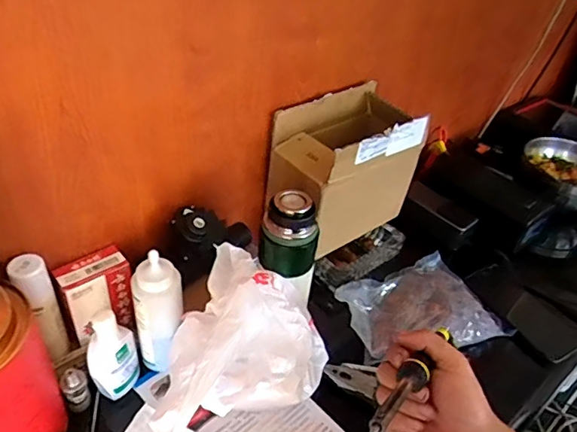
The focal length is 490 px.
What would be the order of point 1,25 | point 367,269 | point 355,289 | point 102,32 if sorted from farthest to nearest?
point 367,269, point 355,289, point 102,32, point 1,25

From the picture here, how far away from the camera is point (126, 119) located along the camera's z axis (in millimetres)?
503

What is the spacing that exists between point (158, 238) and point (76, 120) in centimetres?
18.2

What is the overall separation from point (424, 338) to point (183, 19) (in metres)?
0.38

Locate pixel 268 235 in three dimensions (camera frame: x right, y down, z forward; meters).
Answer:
(-0.021, 0.021, 0.520)

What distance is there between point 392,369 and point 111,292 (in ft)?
1.02

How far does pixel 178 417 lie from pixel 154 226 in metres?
0.26

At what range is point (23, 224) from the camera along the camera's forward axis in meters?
0.48

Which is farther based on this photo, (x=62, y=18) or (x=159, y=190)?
(x=159, y=190)

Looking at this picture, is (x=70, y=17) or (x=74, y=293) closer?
(x=70, y=17)

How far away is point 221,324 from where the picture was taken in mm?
430

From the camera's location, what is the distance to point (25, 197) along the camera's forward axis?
0.47 meters

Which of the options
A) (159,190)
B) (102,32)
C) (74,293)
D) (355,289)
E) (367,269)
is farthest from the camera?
(367,269)

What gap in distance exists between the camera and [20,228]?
478 mm

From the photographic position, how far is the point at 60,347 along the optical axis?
0.54 metres

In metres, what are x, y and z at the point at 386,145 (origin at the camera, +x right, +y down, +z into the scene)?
(0.123, -0.088, 0.621)

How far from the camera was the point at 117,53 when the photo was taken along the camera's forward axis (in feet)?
1.52

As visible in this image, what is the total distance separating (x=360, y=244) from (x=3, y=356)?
0.50 metres

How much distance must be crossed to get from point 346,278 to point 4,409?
429 millimetres

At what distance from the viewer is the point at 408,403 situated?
0.44 metres

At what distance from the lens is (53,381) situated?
0.49 m

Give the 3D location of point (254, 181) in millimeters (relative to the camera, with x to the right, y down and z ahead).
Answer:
(-46, -47, 665)

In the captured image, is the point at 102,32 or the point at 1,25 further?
the point at 102,32
